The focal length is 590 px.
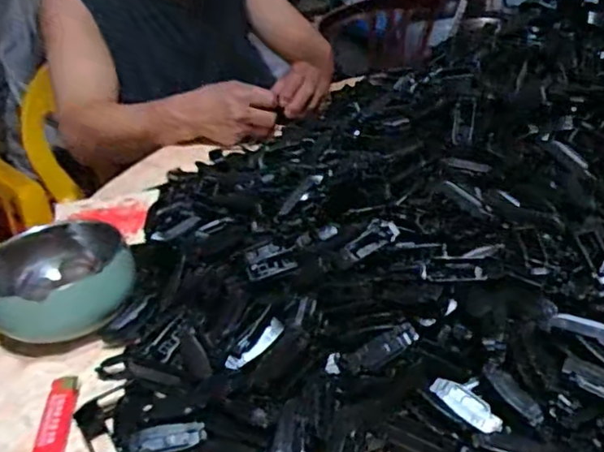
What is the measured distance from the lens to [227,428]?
1.351 feet

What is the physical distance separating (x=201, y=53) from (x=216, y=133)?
46.9 centimetres

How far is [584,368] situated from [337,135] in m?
0.30

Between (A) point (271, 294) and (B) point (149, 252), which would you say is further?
(B) point (149, 252)

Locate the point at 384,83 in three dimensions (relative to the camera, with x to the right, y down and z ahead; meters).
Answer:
(0.112, -0.191, 0.799)

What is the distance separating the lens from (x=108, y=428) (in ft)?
1.45

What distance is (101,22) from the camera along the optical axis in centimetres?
110.2

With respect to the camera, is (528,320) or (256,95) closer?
(528,320)

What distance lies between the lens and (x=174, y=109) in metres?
0.88

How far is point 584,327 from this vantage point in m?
0.35

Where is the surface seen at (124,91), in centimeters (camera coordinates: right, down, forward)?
(-32.4, -24.9, 116.0)

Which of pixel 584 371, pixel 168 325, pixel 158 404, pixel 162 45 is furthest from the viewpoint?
pixel 162 45

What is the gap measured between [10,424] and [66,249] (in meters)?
0.16

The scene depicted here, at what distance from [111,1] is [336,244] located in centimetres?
86.4

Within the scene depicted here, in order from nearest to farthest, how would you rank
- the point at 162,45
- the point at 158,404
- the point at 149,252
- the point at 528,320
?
the point at 528,320, the point at 158,404, the point at 149,252, the point at 162,45

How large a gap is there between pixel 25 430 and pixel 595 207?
1.465 ft

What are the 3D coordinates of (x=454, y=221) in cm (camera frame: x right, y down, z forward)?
(11.3, -0.3, 43.2)

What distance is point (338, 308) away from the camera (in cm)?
43.2

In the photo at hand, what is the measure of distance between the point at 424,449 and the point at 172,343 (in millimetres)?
210

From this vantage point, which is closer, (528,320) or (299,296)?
(528,320)

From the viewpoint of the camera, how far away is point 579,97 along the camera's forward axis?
46.5cm

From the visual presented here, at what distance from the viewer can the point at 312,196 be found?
50.3cm

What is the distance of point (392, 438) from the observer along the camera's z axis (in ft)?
1.24
